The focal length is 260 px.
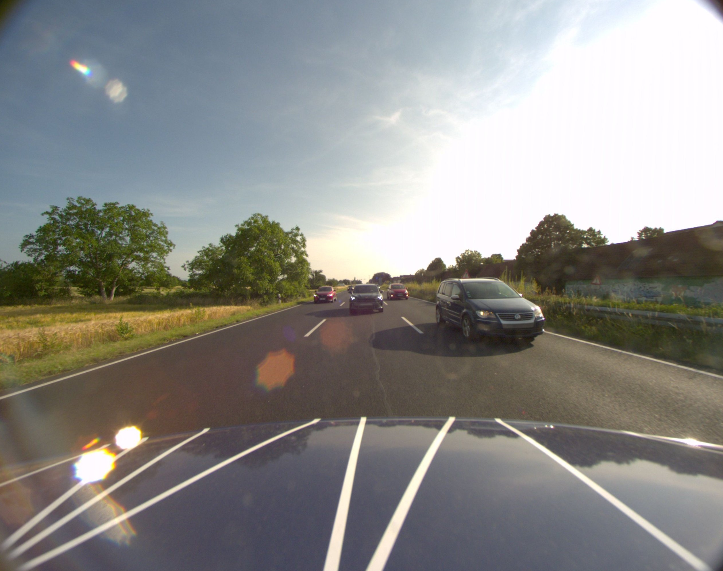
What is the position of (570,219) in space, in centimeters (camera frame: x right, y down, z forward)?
(2809, -883, 3489)

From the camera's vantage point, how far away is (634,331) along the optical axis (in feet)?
20.8

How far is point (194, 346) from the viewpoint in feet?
25.3

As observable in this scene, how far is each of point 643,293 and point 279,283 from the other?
1391 inches

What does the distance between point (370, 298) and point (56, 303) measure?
31.0 metres

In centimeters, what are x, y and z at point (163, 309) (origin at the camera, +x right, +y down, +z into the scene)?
(-1634, 200, 2178)

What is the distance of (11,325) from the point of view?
1394cm

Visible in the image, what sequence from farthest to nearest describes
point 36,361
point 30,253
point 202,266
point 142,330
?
point 202,266 > point 30,253 > point 142,330 > point 36,361

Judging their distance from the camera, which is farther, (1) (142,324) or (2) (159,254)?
(2) (159,254)

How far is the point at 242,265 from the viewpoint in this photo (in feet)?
77.5

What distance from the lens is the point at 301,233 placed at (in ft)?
98.7

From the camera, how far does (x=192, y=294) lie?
27.8 metres

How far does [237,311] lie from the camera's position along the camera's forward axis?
18.5m

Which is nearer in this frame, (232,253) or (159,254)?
(232,253)

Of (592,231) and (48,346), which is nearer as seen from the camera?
(48,346)

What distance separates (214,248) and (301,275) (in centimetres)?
1653

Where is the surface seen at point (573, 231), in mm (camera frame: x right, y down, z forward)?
(27843, -7088, 34130)

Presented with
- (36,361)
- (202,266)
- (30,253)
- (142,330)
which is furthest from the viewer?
(202,266)

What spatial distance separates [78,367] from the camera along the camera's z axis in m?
5.79

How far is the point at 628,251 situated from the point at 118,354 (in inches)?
1612

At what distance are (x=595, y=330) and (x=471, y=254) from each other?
61.1 m

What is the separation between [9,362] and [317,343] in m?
7.80

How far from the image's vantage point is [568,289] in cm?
3334
